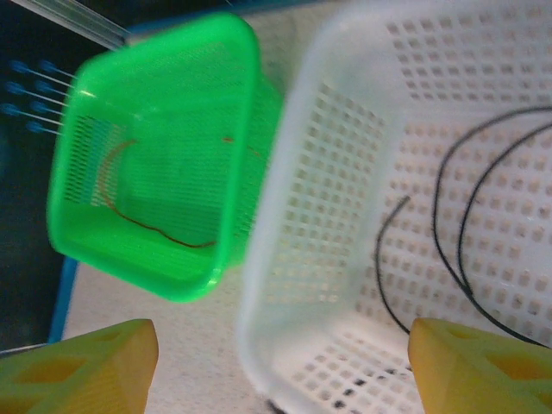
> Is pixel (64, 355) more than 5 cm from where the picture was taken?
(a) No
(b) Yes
(b)
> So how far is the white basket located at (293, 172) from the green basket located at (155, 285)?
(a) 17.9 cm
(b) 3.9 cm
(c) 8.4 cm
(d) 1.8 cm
(a)
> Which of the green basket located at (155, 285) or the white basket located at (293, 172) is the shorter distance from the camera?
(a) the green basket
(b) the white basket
(b)
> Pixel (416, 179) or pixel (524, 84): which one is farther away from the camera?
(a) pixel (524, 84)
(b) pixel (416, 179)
(b)
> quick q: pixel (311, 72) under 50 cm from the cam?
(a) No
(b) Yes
(b)
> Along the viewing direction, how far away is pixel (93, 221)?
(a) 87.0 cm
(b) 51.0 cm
(b)
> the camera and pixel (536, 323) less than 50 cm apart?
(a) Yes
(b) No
(a)
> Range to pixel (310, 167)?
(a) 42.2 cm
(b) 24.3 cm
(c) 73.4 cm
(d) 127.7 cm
(b)
